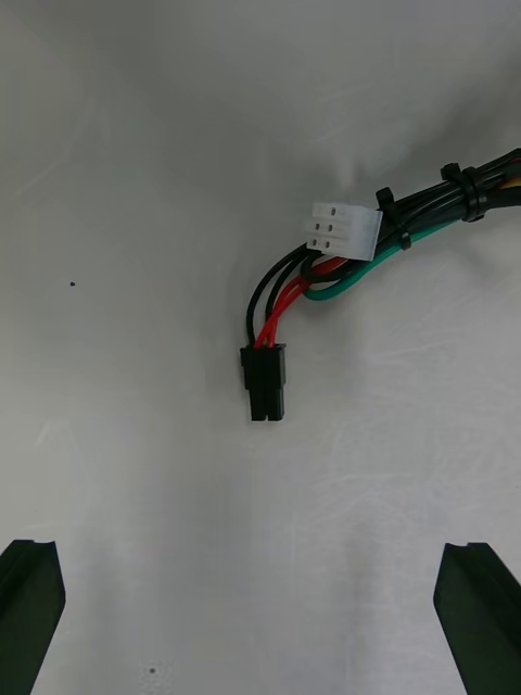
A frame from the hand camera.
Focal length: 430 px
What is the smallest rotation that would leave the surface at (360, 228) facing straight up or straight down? 39°.
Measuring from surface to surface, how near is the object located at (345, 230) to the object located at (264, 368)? 3.4 cm.
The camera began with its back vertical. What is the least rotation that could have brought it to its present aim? 79°.
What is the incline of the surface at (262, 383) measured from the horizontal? 6°.
